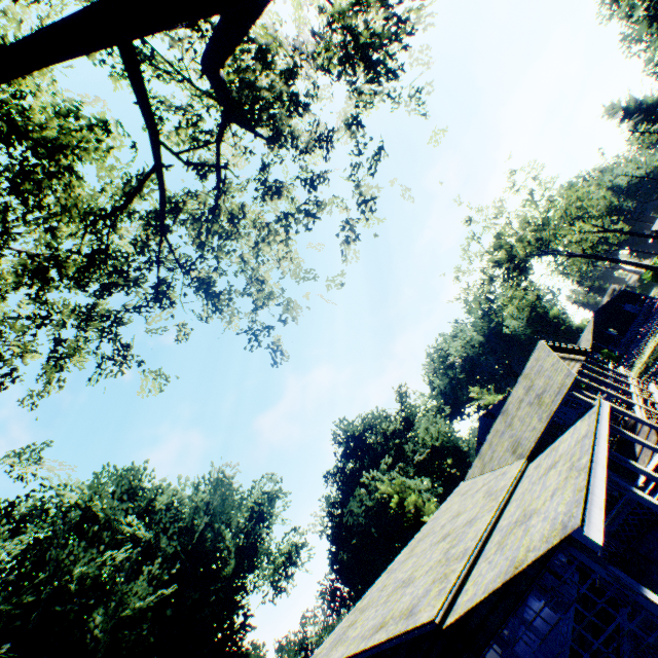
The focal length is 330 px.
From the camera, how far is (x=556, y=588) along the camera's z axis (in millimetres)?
6184

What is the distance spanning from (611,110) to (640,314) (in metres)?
49.9

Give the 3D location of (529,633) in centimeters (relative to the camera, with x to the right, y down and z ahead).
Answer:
(909, 1379, 1488)

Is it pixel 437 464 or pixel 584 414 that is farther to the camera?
pixel 437 464

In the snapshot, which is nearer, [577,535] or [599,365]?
[577,535]

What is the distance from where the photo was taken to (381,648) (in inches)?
322

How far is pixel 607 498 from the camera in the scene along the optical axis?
44.2ft

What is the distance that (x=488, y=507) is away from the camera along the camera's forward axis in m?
11.8

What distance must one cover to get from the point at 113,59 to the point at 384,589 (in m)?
18.7

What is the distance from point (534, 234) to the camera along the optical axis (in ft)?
132

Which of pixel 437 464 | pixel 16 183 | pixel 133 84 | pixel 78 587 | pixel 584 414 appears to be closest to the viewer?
pixel 133 84

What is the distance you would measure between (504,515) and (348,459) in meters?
47.5

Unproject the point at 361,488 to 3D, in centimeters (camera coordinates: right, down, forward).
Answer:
(452, 2232, 4594)

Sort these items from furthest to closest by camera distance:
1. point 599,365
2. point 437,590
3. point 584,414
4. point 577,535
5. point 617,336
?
point 617,336
point 599,365
point 584,414
point 437,590
point 577,535

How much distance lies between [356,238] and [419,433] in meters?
49.4

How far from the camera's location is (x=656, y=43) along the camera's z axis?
63000 mm

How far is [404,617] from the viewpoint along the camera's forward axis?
834 centimetres

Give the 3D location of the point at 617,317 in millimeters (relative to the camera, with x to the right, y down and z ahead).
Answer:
(52977, -2172, 60438)

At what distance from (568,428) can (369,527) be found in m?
33.4

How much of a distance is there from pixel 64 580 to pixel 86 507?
691 centimetres

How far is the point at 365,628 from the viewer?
31.9 ft

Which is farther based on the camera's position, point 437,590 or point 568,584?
point 568,584

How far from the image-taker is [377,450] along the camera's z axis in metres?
52.3
